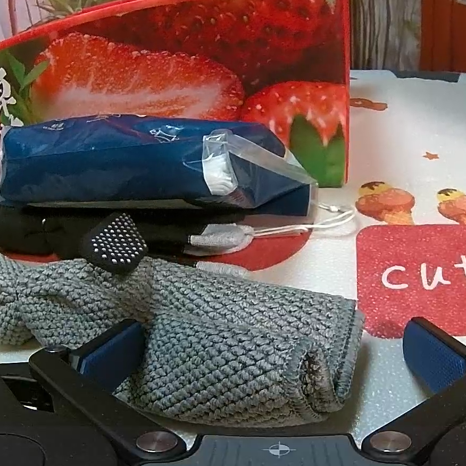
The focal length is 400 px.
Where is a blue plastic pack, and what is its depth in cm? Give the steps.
Location: (105, 161)
Opposite edges: (154, 207), (155, 117)
Span in pixels = √((155 − 154)² + (207 − 117)²) = 90 px
Physical span ≈ 3.9 cm
Depth = focal length × physical span ÷ span in pixels = 400 × 3.9 ÷ 90 = 17.3 cm
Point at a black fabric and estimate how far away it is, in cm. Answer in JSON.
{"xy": [28, 231], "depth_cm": 18.6}
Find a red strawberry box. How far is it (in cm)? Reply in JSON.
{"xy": [261, 53], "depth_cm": 20.6}
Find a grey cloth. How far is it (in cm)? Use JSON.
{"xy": [235, 351], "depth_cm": 11.3}
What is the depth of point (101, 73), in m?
0.222
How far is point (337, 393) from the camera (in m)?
0.112
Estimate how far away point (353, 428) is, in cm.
12.3
